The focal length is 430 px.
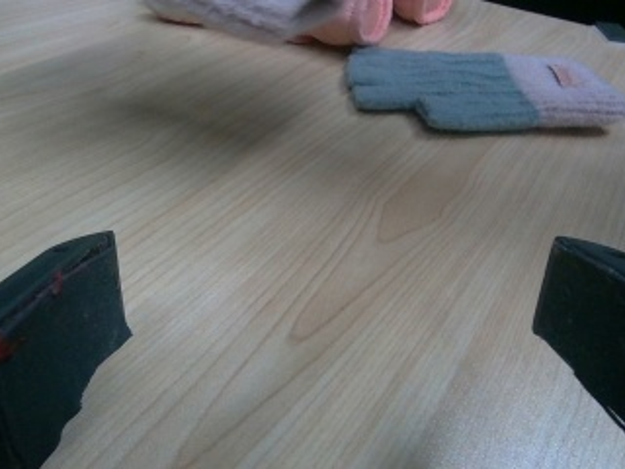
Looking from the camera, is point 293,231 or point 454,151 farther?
point 454,151

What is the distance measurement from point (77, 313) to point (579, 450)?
0.445ft

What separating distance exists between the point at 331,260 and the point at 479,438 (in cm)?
7.6

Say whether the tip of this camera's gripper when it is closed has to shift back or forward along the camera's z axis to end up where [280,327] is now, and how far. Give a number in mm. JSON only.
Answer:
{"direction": "forward", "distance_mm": 29}

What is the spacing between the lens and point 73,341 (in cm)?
7.0

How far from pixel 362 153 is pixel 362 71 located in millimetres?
81

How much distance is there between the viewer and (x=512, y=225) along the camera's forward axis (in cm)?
19.0

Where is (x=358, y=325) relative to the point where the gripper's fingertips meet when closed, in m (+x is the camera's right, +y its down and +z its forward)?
(0.012, 0.024, 0.032)

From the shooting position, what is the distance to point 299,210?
0.609 feet

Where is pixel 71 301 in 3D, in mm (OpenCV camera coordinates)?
(-41, 11, 69)

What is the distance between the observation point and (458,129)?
244 mm

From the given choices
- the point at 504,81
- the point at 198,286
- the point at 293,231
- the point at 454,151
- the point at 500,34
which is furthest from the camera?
the point at 500,34

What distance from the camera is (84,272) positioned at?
74mm

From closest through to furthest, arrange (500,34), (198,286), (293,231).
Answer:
(198,286) < (293,231) < (500,34)

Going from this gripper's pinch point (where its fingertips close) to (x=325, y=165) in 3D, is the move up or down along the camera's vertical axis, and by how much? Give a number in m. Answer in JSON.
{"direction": "up", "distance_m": 0.042}

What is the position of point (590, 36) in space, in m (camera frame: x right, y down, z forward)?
(0.241, -0.173, 0.380)

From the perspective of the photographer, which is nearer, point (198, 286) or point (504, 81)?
point (198, 286)

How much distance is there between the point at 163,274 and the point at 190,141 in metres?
0.089

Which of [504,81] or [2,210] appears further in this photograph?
[504,81]

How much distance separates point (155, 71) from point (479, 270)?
0.761 ft

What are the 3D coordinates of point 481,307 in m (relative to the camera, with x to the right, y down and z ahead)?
(0.061, 0.026, 0.156)

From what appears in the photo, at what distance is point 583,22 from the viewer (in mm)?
413

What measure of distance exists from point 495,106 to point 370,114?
70mm

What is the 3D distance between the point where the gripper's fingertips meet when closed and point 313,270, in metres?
0.049

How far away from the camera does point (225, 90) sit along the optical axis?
0.854ft

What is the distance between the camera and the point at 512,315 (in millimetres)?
155

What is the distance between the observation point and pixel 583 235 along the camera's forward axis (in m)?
0.189
